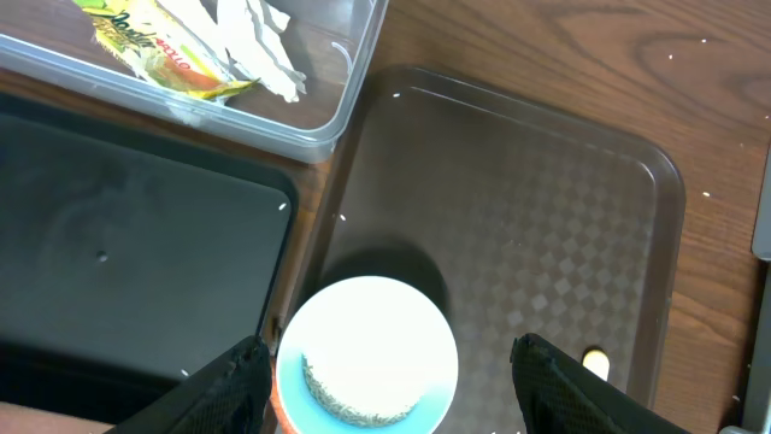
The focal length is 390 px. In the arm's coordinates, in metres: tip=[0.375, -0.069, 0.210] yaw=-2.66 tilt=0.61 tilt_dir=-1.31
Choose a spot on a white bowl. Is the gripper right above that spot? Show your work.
White bowl: pixel (370, 309)
Spot straight below the gripper: (346, 299)
Error right in the picture: about 0.019 m
Error up in the picture: about -0.009 m
Picture right, in the arm's axes = (cos(yaw), sin(yaw)) = (cos(-2.66), sin(-2.66)) = (-0.886, -0.463)
Picture up, in the arm's axes = (-sin(yaw), cos(yaw)) = (0.463, -0.886)
Move = error right * picture right + error up * picture up = 0.019 * (-0.886, -0.463) + (-0.009) * (0.463, -0.886) = (-0.021, -0.001) m
New position = tip + move = (0.375, -0.069) + (-0.021, -0.001) = (0.354, -0.070) m
Distance to move = sqrt((-0.021)^2 + (-0.001)^2) = 0.021 m
Lined up (within 0.02 m)? 0.021 >= 0.02, so no
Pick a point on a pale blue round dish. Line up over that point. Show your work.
Pale blue round dish: pixel (435, 405)
Spot straight below the gripper: (346, 299)
Error right in the picture: about 0.064 m
Error up in the picture: about -0.073 m
Picture right, in the arm's axes = (cos(yaw), sin(yaw)) = (cos(-2.66), sin(-2.66)) = (-0.886, -0.463)
Picture up, in the arm's axes = (-sin(yaw), cos(yaw)) = (0.463, -0.886)
Move = error right * picture right + error up * picture up = 0.064 * (-0.886, -0.463) + (-0.073) * (0.463, -0.886) = (-0.091, 0.035) m
New position = tip + move = (0.375, -0.069) + (-0.091, 0.035) = (0.284, -0.034) m
Distance to move = sqrt((-0.091)^2 + 0.035^2) = 0.097 m
Lined up to begin with (within 0.02 m)? 0.097 >= 0.02, so no
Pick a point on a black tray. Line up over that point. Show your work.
Black tray: pixel (146, 218)
Spot straight below the gripper: (346, 299)
Error right in the picture: about -0.152 m
Error up in the picture: about 0.057 m
Picture right, in the arm's axes = (cos(yaw), sin(yaw)) = (cos(-2.66), sin(-2.66)) = (-0.886, -0.463)
Picture up, in the arm's axes = (-sin(yaw), cos(yaw)) = (0.463, -0.886)
Move = error right * picture right + error up * picture up = -0.152 * (-0.886, -0.463) + 0.057 * (0.463, -0.886) = (0.161, 0.020) m
New position = tip + move = (0.375, -0.069) + (0.161, 0.020) = (0.536, -0.049) m
Distance to move = sqrt(0.161^2 + 0.020^2) = 0.162 m
Lined up to begin with (within 0.02 m)? 0.162 >= 0.02, so no
